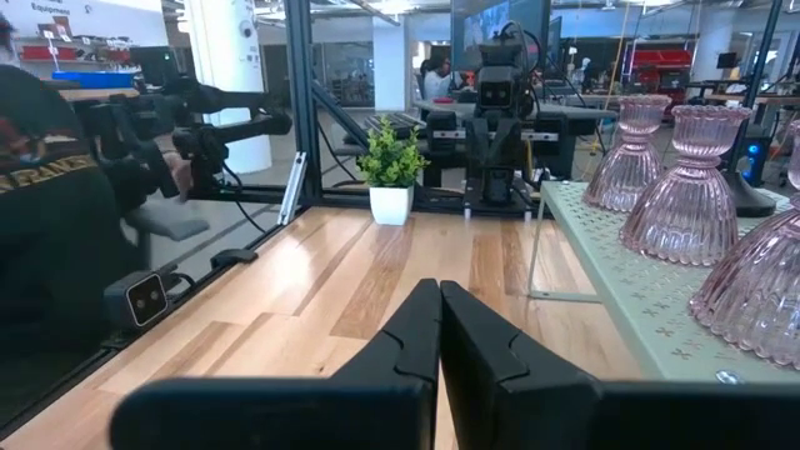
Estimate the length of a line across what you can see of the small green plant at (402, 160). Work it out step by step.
Physical size ≈ 9.4 cm
Opposite edges: (368, 148), (422, 167)
Size in pixels = √((422 − 368)² + (167 − 148)²) = 57 px
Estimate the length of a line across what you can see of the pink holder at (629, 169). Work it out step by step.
Physical size ≈ 9.5 cm
Opposite edges: (612, 209), (655, 96)
Size in pixels = √((655 − 612)² + (209 − 96)²) = 121 px
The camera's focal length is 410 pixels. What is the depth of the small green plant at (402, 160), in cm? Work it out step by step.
Distance from the camera = focal length × physical size ÷ size in pixels = 410 × 9.4 ÷ 57 = 67.6 cm
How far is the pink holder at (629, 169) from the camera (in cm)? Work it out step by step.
Distance from the camera = focal length × physical size ÷ size in pixels = 410 × 9.5 ÷ 121 = 32.2 cm
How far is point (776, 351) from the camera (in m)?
0.163
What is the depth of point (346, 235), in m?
0.652
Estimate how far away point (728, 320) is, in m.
0.176
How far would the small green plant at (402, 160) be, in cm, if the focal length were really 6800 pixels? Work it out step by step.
Distance from the camera = focal length × physical size ÷ size in pixels = 6800 × 9.4 ÷ 57 = 1121.4 cm
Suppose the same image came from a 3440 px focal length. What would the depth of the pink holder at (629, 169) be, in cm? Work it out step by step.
Distance from the camera = focal length × physical size ÷ size in pixels = 3440 × 9.5 ÷ 121 = 270.1 cm
